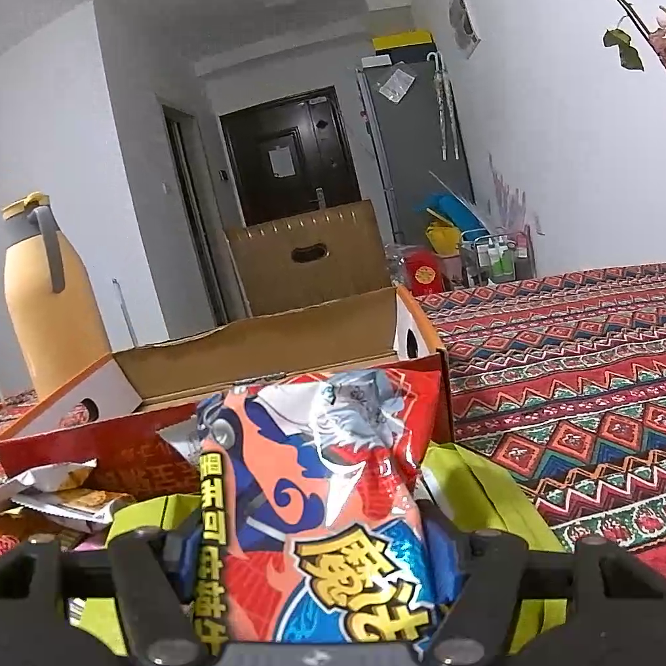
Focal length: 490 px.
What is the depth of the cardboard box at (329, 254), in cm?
123.2
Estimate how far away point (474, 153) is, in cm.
241.1
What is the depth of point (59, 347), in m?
0.615
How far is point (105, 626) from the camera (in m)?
0.139
